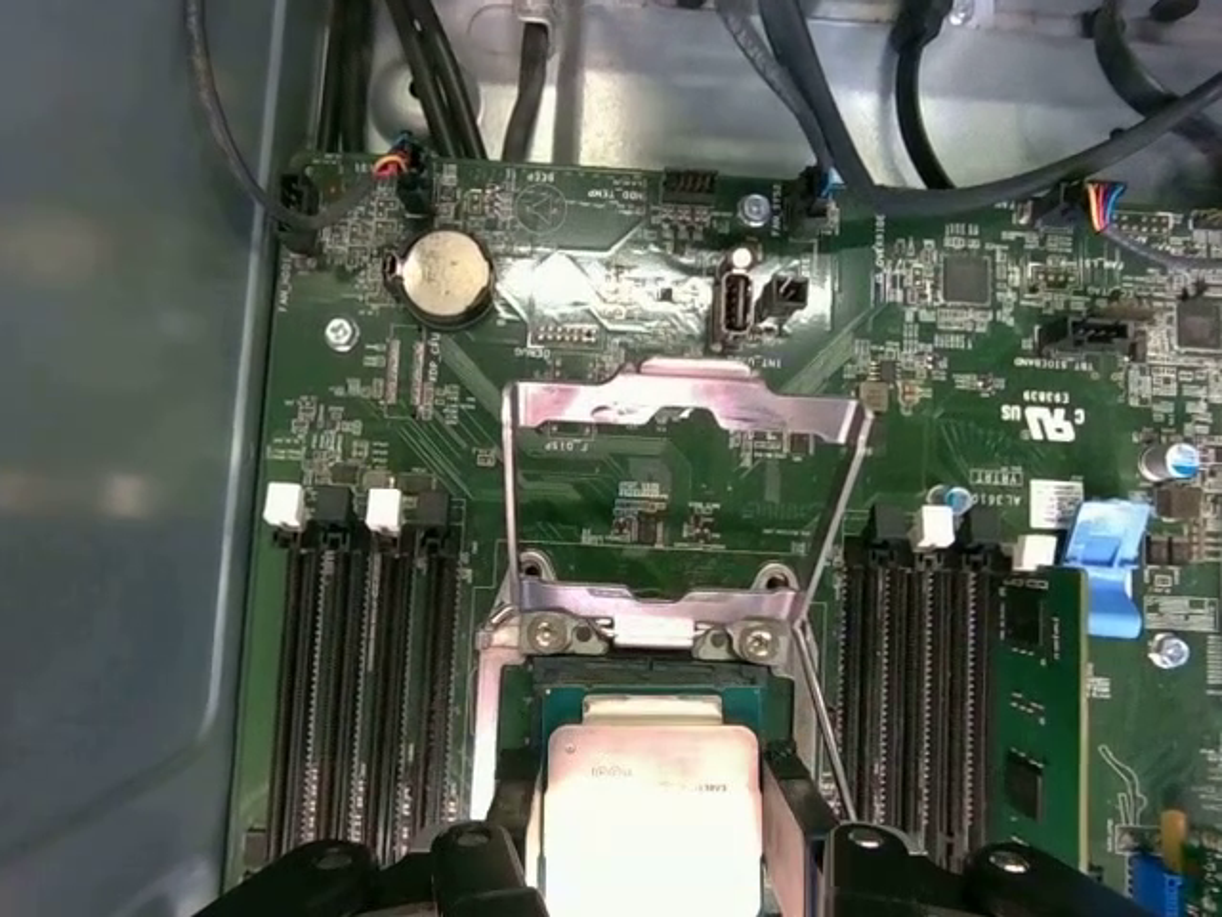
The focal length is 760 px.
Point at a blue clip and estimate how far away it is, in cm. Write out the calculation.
Location: (1110, 526)
Opposite edges: (1100, 635), (1109, 501)
Size in pixels = √((1109 − 1100)² + (635 − 501)²) = 134 px
Real size ≈ 3.0 cm
Distance = focal length × real size / size in pixels = 760 × 3.0 / 134 = 17.0 cm
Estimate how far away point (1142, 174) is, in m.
0.197
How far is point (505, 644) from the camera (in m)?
0.166
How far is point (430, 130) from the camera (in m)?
0.191
